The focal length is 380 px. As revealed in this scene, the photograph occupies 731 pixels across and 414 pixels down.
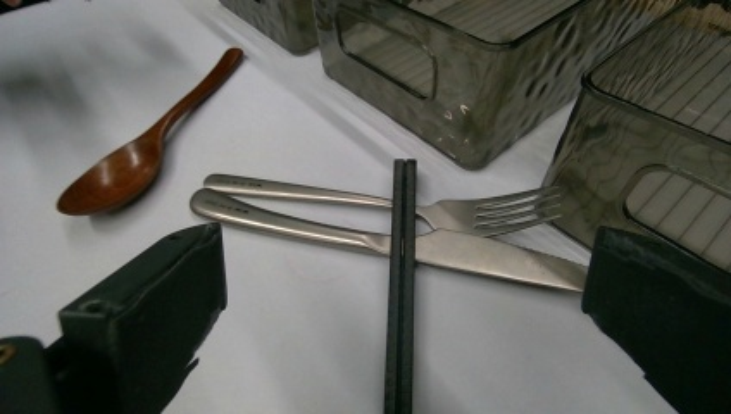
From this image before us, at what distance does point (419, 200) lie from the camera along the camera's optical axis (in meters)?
0.20

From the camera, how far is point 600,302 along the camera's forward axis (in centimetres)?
8.2

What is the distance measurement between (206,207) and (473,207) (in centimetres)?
14.4

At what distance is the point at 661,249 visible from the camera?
0.07 m

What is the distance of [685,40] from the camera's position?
8.16 inches

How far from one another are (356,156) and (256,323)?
0.365ft

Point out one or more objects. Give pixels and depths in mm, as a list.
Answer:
- steel fork [380,202]: 199 mm

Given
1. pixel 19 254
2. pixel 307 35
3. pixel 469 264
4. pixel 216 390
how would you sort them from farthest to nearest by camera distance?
pixel 307 35 → pixel 19 254 → pixel 469 264 → pixel 216 390

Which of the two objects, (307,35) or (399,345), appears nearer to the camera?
(399,345)

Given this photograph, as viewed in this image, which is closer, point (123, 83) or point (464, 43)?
point (464, 43)

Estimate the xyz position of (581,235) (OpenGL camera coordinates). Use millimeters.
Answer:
(101, -13, -174)

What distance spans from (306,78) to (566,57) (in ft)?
0.58

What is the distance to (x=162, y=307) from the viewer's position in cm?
6.4

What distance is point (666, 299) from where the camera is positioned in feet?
0.22

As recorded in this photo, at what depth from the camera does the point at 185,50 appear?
32.8 centimetres

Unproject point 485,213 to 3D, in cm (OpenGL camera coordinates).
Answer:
(6.1, -0.3, -18.9)

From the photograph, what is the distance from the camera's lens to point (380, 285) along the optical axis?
174mm

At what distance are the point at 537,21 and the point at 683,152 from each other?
0.24 m
